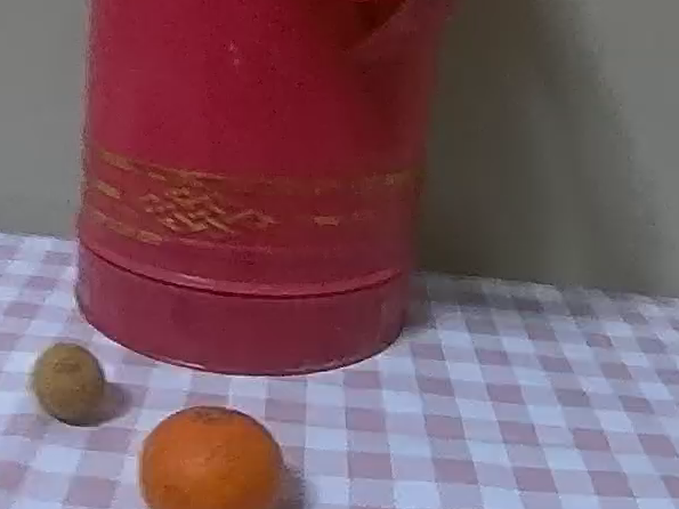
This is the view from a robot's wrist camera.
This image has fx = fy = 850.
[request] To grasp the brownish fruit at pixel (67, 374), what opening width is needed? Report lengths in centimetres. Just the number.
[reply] 3
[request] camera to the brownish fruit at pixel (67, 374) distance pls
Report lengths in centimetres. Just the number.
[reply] 28
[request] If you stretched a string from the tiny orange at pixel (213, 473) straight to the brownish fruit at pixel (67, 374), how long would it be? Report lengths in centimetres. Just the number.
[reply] 8
